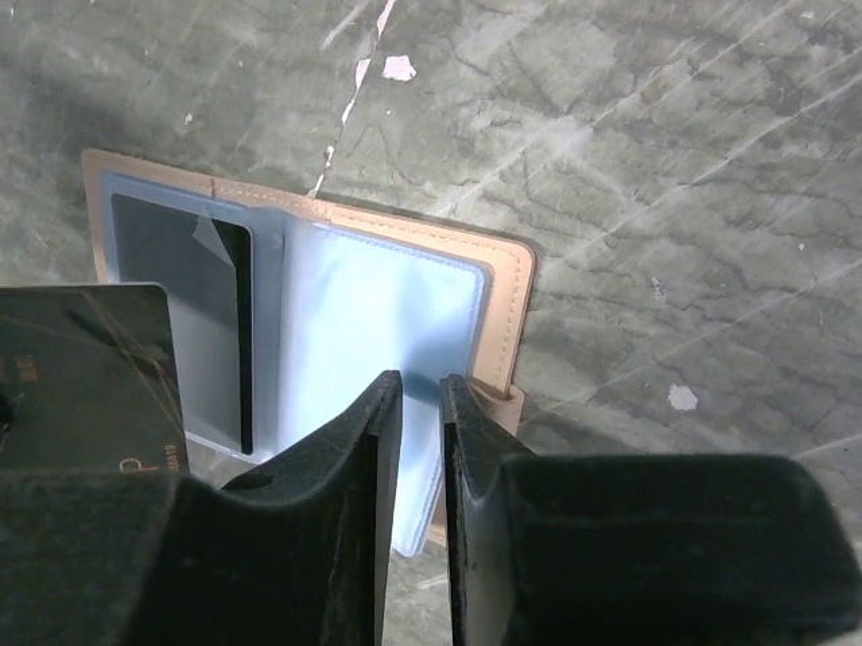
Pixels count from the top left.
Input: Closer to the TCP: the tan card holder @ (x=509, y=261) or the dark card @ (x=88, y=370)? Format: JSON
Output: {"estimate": "tan card holder"}
